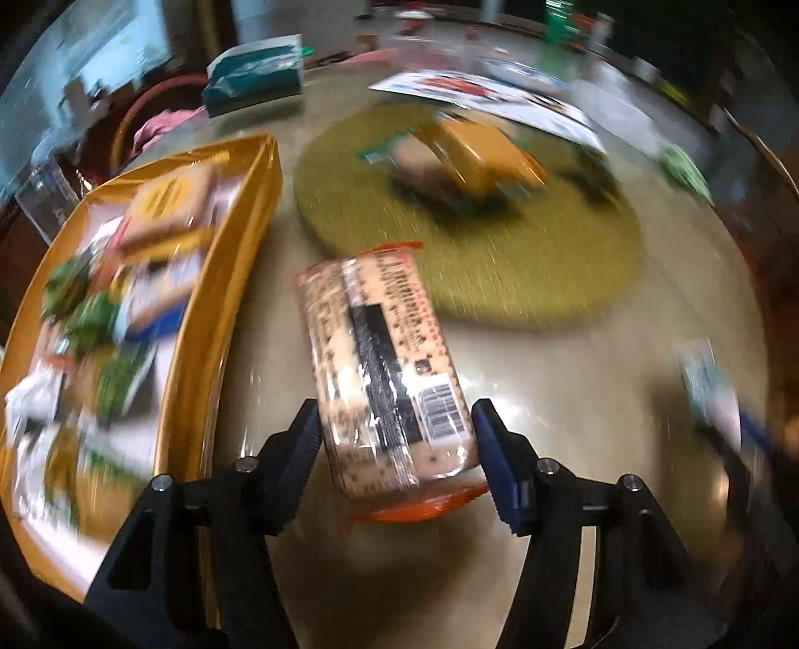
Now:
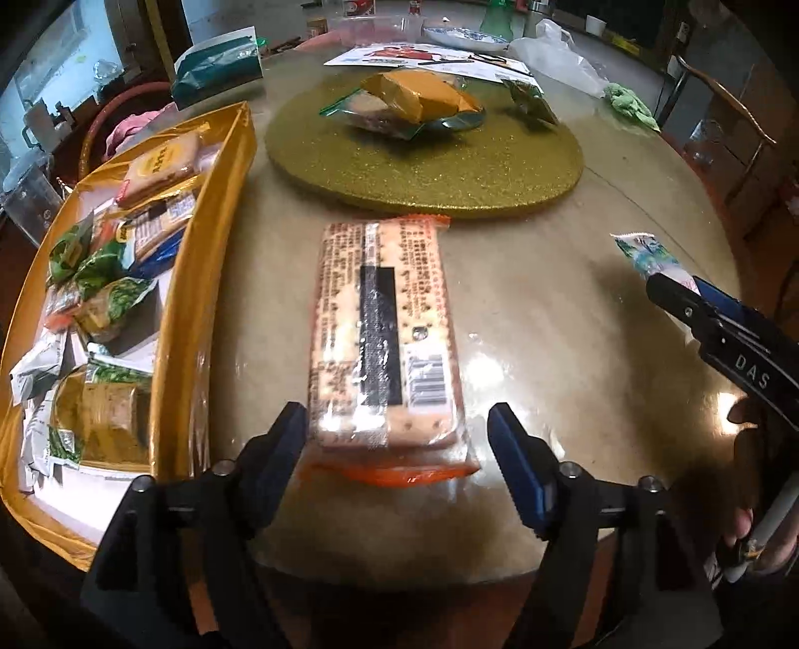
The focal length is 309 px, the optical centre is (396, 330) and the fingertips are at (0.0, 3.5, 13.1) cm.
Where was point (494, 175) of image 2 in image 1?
[549, 262]
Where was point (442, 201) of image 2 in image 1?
[489, 293]
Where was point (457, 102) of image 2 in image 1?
[519, 165]
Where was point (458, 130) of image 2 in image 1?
[515, 200]
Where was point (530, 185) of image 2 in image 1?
[588, 281]
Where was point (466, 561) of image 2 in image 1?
out of view
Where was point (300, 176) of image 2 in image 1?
[329, 237]
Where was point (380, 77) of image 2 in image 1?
[437, 127]
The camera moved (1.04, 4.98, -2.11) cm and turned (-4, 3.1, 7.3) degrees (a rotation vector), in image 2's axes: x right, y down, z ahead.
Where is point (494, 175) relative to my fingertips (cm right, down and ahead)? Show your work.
Same point in image 1: (549, 262)
Lens distortion: too large to triangulate
Depth by eye ≈ 20.3 cm
Right of the camera ≈ 7.3 cm
Down from the camera ≈ -11.7 cm
Offset = (right, down, depth) - fingertips = (7.3, -11.7, 20.3) - (0.0, 3.5, 13.1) = (7.3, -15.2, 7.2) cm
If I closed now, would that point be between the fingertips? no
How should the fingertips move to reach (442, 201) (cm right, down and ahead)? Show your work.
Same point in image 1: (489, 293)
Lens distortion: too large to triangulate
Depth by eye ≈ 18.8 cm
Right of the camera ≈ 3.0 cm
Down from the camera ≈ -8.4 cm
Offset = (right, down, depth) - fingertips = (3.0, -8.4, 18.8) - (0.0, 3.5, 13.1) = (3.0, -11.9, 5.7) cm
If I closed now, would that point be between the fingertips? no
